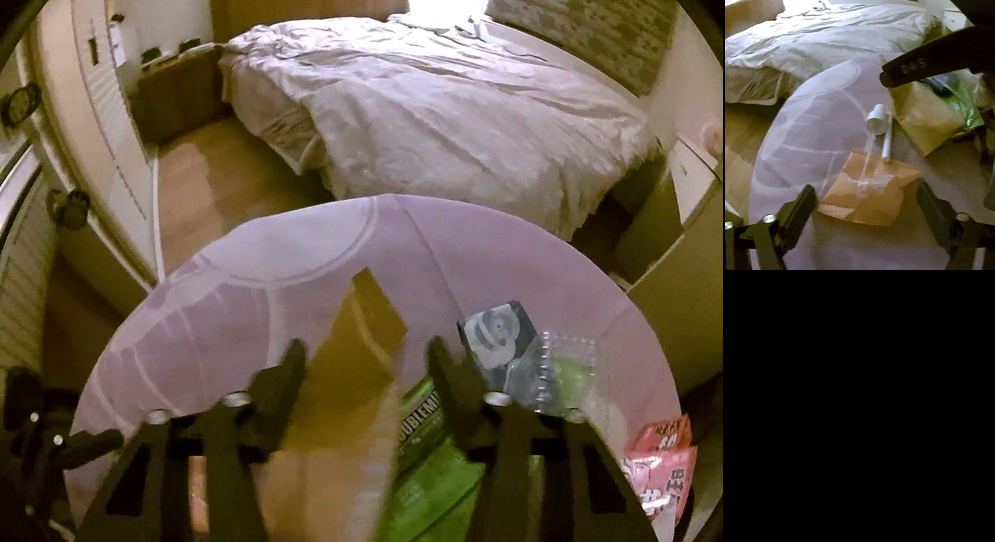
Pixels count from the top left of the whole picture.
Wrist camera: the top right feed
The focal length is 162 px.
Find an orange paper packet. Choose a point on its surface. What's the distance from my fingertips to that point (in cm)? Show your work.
Where the fingertips would meet: at (866, 186), depth ≈ 13.1 cm
Orange paper packet: at (867, 192), depth ≈ 12.3 cm
Ahead = object depth - fingertip depth = 12.3 - 13.1 = -0.8 cm
Right of the fingertips ≈ 0.1 cm
Down from the fingertips ≈ 0.3 cm
Straight-line distance = sqrt(ahead^2 + right^2 + down^2) = sqrt((-0.8)^2 + 0.1^2 + 0.3^2) = 0.9 cm
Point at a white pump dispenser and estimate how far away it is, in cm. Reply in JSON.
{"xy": [879, 124], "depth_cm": 16.4}
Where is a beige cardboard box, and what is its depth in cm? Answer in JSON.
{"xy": [927, 116], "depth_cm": 15.2}
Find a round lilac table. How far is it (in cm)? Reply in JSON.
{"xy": [807, 132], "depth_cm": 16.8}
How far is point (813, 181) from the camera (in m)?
0.13
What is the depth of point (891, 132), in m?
0.17
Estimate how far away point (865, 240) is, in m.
0.11
